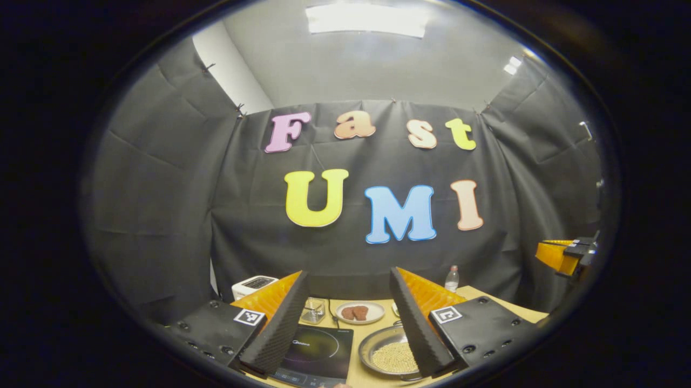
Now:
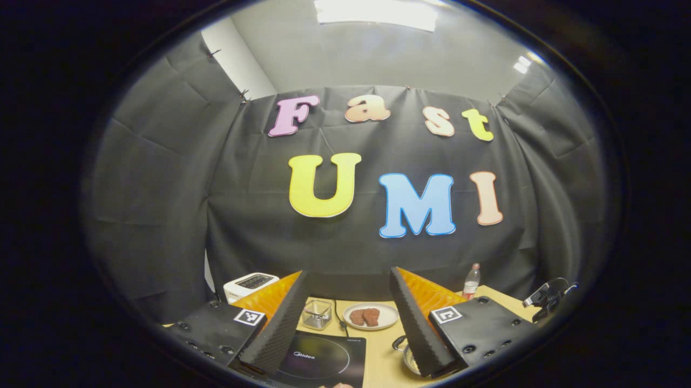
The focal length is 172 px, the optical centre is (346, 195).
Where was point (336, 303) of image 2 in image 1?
[329, 301]
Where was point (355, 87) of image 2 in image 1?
[344, 102]
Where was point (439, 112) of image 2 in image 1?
[423, 125]
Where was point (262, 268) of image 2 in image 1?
[263, 271]
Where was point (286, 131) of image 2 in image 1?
[281, 147]
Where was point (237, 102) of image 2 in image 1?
[234, 116]
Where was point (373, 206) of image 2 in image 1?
[360, 216]
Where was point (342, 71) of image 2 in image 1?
[333, 82]
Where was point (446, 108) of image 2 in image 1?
[430, 120]
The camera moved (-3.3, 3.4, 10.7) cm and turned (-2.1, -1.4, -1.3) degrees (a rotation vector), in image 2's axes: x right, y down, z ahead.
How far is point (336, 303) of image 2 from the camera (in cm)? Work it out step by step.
In image 1: (329, 301)
Lens distortion: too large to triangulate
Depth by eye ≈ 65.9 cm
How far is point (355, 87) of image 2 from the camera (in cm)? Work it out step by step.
In image 1: (344, 102)
Lens distortion: too large to triangulate
Depth by eye ≈ 99.5 cm
